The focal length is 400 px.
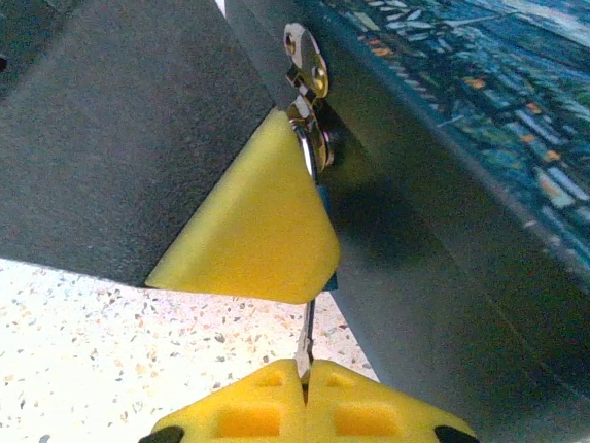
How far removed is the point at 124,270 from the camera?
62mm

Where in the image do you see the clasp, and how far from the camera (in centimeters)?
(305, 64), 9.5 centimeters

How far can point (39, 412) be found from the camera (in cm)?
15.3

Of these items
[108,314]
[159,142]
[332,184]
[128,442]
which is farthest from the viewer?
[108,314]

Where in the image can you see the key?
(306,337)

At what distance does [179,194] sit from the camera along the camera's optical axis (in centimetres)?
6.3

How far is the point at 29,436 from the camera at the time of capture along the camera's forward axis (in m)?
0.149

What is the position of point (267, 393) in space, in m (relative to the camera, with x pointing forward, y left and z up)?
(0.074, 0.005, -0.032)

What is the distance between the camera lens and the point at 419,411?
67 mm

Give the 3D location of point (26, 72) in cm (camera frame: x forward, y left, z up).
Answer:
(5.5, 3.6, 2.0)

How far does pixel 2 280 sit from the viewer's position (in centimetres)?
19.0

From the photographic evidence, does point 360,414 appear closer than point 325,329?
Yes

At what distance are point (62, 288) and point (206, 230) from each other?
6.01 inches

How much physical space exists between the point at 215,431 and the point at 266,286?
0.026 meters

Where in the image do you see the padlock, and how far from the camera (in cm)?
[314, 151], 10.3 cm

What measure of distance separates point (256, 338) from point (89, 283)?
0.277ft

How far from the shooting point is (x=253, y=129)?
2.54 inches

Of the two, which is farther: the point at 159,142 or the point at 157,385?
the point at 157,385

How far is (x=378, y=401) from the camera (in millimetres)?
71
